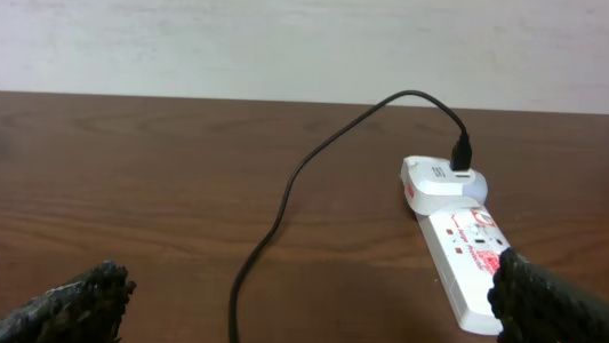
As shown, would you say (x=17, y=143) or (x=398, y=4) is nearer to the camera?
(x=17, y=143)

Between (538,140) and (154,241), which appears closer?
(154,241)

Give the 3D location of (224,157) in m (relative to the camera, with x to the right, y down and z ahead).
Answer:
(-0.100, -0.018, 0.463)

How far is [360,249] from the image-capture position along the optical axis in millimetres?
337

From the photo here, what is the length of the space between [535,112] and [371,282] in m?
0.49

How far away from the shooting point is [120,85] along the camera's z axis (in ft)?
1.98

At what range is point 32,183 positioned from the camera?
40.2 cm

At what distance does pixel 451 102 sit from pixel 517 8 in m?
0.16

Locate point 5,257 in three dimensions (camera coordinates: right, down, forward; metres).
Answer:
(-0.255, 0.073, 0.312)

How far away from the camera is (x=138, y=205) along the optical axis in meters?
0.38

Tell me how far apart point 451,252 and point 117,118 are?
0.48 m

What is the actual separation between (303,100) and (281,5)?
15.3 cm

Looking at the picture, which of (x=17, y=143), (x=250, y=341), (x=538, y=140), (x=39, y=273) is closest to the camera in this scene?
(x=250, y=341)

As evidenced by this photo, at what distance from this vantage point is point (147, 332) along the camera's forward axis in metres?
0.26

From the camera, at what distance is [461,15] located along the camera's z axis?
0.54m

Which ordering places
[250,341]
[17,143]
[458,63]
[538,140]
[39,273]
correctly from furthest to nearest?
[458,63], [538,140], [17,143], [39,273], [250,341]

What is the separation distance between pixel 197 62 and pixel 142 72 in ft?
0.31

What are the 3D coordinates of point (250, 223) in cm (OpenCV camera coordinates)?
(-5.2, 5.0, 36.1)

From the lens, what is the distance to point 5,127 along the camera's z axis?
1.659 feet

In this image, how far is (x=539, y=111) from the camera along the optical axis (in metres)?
0.62

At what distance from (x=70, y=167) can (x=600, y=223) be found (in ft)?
1.91

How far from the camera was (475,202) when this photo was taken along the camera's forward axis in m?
0.34

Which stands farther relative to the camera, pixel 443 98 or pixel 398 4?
pixel 443 98
